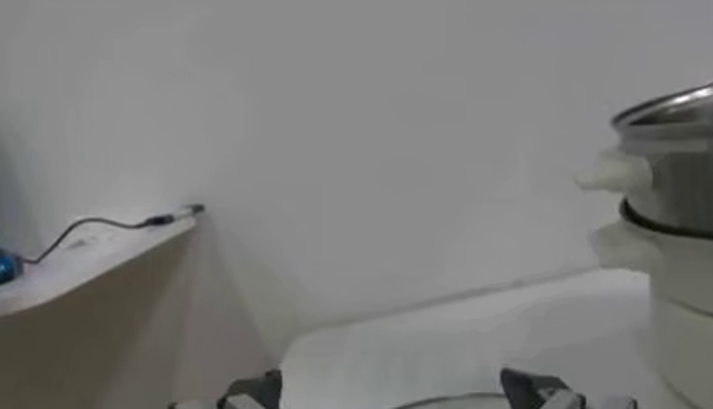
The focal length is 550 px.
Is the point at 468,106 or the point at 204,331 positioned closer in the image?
the point at 468,106

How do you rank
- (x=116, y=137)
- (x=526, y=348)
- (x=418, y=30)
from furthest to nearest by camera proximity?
1. (x=116, y=137)
2. (x=418, y=30)
3. (x=526, y=348)

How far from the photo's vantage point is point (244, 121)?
30.27 inches

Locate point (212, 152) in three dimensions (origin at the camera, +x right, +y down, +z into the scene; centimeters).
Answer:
(-20.2, -7.1, 78.2)

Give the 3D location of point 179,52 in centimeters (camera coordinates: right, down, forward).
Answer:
(-24.1, -20.5, 76.8)

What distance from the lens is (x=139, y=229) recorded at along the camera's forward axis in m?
0.717

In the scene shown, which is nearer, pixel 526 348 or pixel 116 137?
pixel 526 348

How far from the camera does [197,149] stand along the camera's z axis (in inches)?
30.88

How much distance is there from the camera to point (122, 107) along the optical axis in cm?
79.3

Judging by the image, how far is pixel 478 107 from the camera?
2.365 feet

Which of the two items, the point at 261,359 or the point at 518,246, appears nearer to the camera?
the point at 518,246

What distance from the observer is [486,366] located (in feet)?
1.796

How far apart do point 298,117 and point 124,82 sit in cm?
25.4

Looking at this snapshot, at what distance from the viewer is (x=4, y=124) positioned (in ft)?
2.708

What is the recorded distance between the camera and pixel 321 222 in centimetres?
77.4

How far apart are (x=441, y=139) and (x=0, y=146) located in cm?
65.2

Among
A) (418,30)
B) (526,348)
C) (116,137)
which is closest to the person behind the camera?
(526,348)

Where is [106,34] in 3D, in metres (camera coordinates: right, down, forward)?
(-0.346, -0.233, 0.779)

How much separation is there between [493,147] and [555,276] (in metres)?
0.194

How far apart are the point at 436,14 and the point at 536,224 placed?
0.301 m

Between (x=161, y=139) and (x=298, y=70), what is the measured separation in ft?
0.725

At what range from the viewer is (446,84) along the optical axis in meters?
0.722

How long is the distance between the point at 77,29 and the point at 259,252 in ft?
1.308
